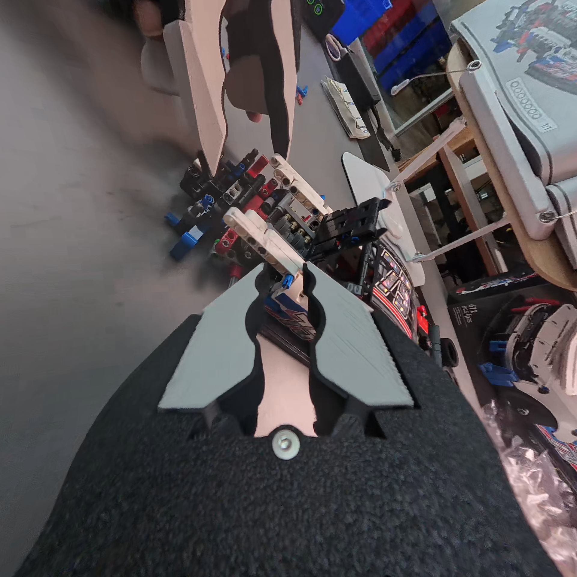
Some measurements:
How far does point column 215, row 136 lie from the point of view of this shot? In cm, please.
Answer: The camera is 13.5 cm from point column 215, row 136.
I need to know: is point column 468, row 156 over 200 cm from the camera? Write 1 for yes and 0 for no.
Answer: 1
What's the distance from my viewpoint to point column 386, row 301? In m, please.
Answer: Looks like 0.167 m.
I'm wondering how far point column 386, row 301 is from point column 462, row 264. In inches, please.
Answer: Roughly 79.4 in in a straight line.
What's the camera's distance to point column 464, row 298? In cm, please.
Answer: The camera is 47.3 cm from point column 464, row 298.
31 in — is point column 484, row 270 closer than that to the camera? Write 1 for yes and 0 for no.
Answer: 0
